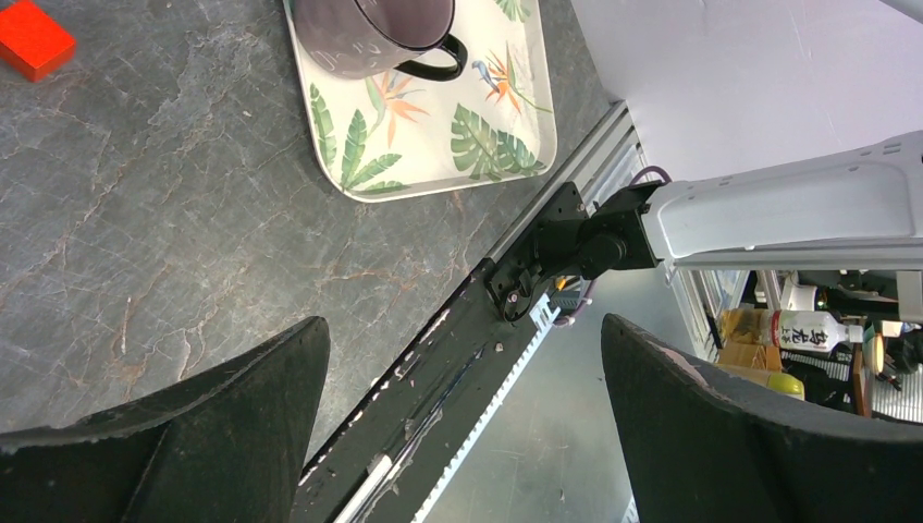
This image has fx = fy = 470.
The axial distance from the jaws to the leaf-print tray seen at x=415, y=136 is 273 millimetres.
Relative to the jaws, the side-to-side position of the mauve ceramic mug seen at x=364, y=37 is 64 millimetres to the left.
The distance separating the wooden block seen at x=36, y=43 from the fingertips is 260 millimetres.
